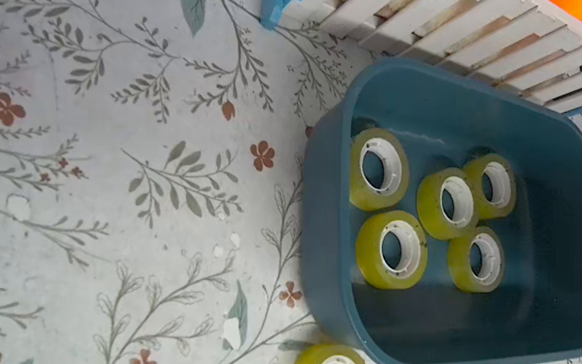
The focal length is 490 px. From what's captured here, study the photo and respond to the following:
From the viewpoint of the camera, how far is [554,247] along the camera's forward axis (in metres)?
0.385

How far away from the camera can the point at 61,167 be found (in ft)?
0.823

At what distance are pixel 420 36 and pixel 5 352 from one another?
0.974ft

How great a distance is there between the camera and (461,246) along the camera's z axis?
35.1cm

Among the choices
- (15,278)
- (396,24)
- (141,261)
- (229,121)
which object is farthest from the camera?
(396,24)

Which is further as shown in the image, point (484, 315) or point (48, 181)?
point (484, 315)

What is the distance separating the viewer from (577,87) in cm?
37.5

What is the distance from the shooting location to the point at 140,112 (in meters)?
0.274

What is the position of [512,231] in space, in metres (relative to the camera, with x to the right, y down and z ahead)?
(0.191, 0.041, 0.396)

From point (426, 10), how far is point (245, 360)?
0.230 m

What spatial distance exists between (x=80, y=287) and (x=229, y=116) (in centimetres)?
11.8

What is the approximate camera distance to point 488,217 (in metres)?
0.375

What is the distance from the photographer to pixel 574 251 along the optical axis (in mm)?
371

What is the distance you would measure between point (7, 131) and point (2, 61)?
3.0 centimetres

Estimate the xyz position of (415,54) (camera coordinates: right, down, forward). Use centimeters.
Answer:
(9.4, -8.8, 35.7)

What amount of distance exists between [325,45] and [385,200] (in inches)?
4.32

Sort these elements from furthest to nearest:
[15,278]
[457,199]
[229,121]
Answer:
[457,199] → [229,121] → [15,278]

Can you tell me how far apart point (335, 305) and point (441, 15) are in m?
0.192

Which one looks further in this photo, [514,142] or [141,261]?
[514,142]

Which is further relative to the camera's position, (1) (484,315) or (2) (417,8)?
(1) (484,315)

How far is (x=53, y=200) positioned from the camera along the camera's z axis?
24.6 cm

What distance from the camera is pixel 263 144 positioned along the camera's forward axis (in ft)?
1.005

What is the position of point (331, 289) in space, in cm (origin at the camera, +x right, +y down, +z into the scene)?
(2.2, 5.5, 25.9)
